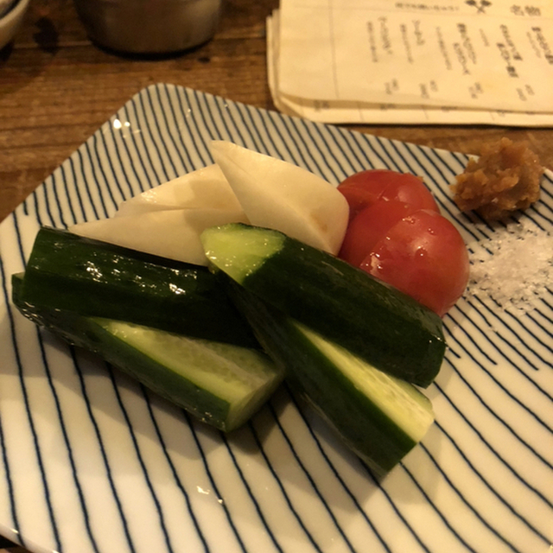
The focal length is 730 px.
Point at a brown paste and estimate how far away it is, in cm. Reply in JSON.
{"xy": [499, 180], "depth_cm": 23.3}
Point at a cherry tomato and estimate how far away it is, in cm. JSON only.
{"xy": [422, 260], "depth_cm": 19.7}
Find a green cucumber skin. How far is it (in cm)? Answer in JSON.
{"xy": [351, 309], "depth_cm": 17.0}
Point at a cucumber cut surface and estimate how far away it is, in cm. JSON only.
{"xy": [170, 362], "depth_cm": 17.5}
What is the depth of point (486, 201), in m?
0.237
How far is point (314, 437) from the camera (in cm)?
18.5
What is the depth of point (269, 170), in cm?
18.8
